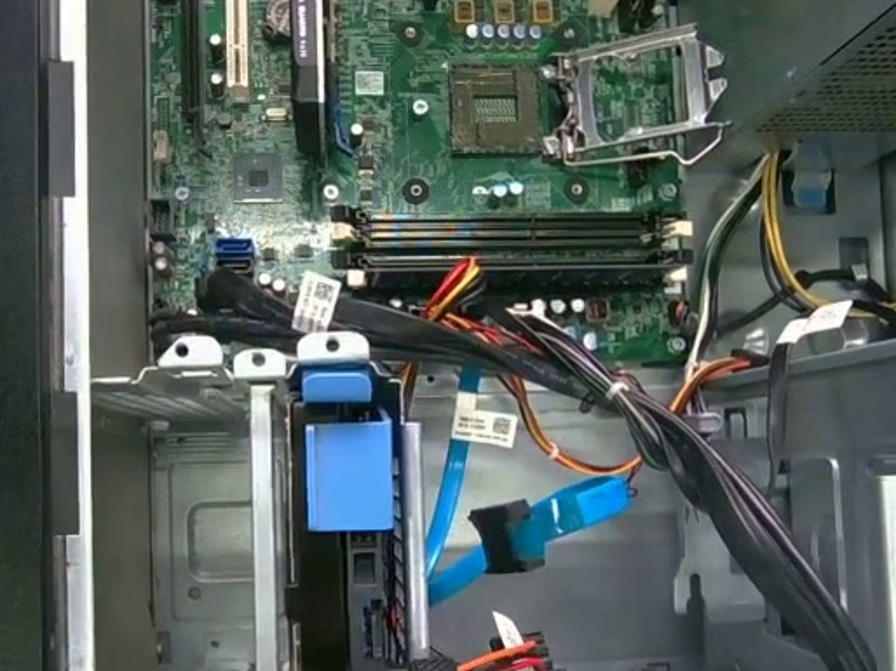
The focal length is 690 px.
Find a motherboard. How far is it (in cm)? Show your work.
Position in the image: (368, 143)
Edge pixels: (150, 182), (680, 182)
Apparent size = 680 - 150 = 530 px
True size ≈ 24.2 cm
Distance from the camera = focal length × true size / apparent size = 690 × 24.2 / 530 = 31.5 cm
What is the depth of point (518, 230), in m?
0.307
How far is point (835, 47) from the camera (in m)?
0.235
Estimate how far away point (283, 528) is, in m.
0.172
